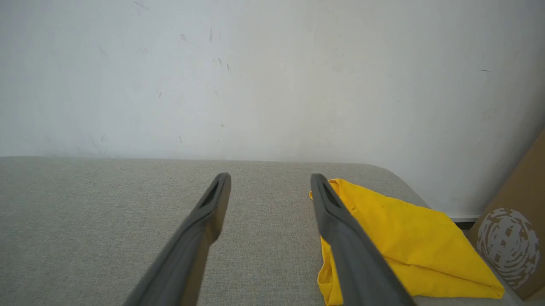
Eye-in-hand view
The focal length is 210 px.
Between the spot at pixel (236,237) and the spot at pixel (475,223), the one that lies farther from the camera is the spot at pixel (475,223).
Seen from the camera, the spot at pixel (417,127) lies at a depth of 22.8 inches.
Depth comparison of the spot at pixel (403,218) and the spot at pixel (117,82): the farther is the spot at pixel (117,82).
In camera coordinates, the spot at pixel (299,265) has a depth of 10.2 inches.
